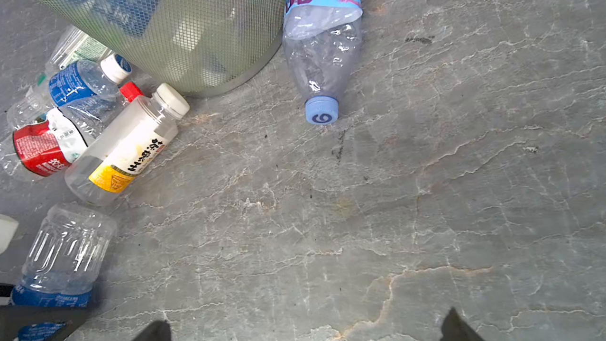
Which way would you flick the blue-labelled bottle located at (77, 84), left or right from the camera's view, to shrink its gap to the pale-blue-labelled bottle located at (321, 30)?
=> Right
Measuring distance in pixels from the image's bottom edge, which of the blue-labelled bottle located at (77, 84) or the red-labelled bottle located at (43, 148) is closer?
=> The red-labelled bottle
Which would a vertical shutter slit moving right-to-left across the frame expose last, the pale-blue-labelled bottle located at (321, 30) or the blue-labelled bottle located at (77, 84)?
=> The blue-labelled bottle
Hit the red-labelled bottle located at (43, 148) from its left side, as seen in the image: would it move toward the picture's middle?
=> Yes
